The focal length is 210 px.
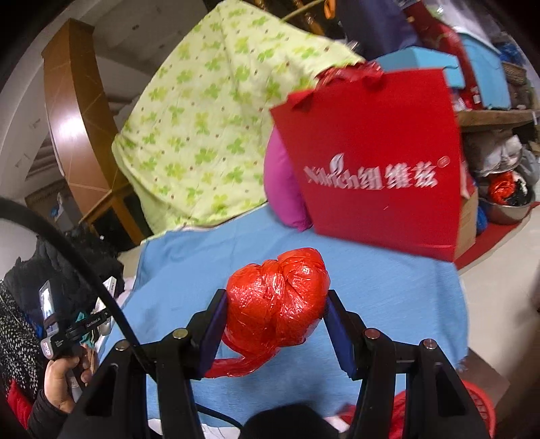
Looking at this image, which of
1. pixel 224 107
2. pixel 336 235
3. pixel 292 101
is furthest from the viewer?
pixel 224 107

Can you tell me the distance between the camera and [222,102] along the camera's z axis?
954 millimetres

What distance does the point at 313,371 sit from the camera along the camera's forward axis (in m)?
0.249

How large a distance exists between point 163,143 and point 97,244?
2.368ft

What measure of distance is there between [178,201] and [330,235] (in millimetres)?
870

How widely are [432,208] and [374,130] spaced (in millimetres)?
152

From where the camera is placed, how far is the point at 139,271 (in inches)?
31.36

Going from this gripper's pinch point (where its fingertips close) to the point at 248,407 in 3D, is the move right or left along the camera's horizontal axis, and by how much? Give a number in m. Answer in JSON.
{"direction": "left", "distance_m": 0.037}

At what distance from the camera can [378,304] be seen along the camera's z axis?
29.6 cm

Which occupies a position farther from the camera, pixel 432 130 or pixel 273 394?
pixel 273 394

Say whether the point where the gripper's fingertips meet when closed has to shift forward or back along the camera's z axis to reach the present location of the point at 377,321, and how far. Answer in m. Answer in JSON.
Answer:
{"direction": "forward", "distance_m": 0.145}

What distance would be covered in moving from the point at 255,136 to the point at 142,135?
2.442ft

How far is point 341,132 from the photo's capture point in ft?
0.885

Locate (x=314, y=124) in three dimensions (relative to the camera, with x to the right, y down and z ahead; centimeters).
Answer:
(6.6, -18.4, 29.4)

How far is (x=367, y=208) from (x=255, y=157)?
85.5 cm

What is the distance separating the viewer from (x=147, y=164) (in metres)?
1.050

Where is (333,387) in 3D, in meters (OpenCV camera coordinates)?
(0.084, 0.205, 0.224)

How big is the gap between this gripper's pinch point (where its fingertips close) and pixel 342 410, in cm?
23.9

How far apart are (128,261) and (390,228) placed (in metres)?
1.163

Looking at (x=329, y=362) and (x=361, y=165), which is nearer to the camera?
(x=329, y=362)

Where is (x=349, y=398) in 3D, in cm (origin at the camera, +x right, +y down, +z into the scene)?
(10.7, 22.6, 21.3)

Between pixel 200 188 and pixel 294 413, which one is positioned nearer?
pixel 294 413

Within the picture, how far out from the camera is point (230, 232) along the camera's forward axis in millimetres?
800

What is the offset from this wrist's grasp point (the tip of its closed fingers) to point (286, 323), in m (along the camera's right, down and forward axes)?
(0.006, 0.008, -0.025)

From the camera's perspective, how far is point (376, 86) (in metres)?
0.188

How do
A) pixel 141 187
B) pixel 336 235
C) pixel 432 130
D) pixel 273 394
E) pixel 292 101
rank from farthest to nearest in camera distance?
1. pixel 141 187
2. pixel 336 235
3. pixel 292 101
4. pixel 273 394
5. pixel 432 130

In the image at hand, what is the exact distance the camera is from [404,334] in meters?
0.237
